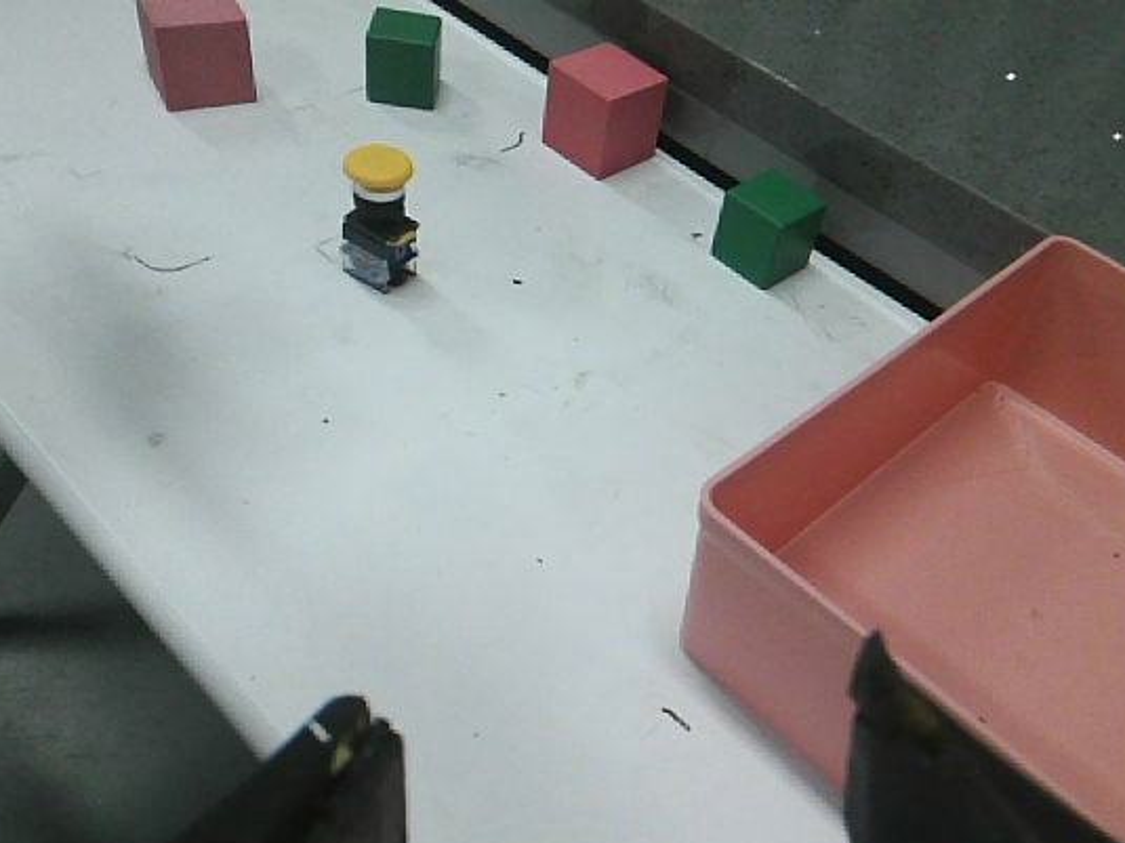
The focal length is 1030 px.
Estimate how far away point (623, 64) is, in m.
0.72
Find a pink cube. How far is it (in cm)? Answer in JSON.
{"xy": [602, 110], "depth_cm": 69.4}
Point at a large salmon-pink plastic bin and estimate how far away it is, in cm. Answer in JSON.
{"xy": [1037, 499], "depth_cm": 57.1}
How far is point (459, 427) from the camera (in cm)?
55.2
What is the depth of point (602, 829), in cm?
41.5
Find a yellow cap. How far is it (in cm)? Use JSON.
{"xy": [379, 167], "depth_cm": 56.9}
